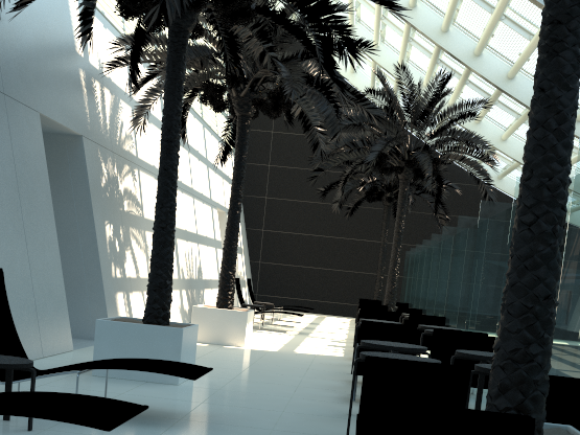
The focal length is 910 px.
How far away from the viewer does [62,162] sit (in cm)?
1493

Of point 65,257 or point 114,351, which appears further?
point 65,257

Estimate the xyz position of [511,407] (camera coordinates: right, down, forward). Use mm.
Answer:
(1174, 993, 4721)

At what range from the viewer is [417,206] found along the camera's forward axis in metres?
35.2

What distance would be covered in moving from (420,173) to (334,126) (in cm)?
773

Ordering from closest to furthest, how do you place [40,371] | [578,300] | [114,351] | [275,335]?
[578,300] < [40,371] < [114,351] < [275,335]

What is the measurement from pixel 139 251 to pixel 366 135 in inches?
328

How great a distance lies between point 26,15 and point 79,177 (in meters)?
2.72

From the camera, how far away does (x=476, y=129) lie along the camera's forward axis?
28.6m

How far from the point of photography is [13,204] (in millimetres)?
11374

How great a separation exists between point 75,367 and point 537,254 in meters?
4.36

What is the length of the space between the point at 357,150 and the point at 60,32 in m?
9.00

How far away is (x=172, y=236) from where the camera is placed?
35.6ft

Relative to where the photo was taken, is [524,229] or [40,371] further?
[40,371]

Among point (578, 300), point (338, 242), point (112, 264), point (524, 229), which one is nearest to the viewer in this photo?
point (524, 229)

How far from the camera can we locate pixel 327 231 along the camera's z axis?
3537cm

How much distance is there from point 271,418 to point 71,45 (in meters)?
8.76

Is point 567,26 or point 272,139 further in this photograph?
point 272,139

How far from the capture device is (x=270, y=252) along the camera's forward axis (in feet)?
116

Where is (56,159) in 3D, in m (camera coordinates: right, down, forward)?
(-3.70, -0.89, 14.94)

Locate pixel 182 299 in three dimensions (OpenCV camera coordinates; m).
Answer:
(-2.49, 1.89, 21.10)

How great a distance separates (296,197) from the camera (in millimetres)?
35554

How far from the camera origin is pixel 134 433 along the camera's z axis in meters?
7.00
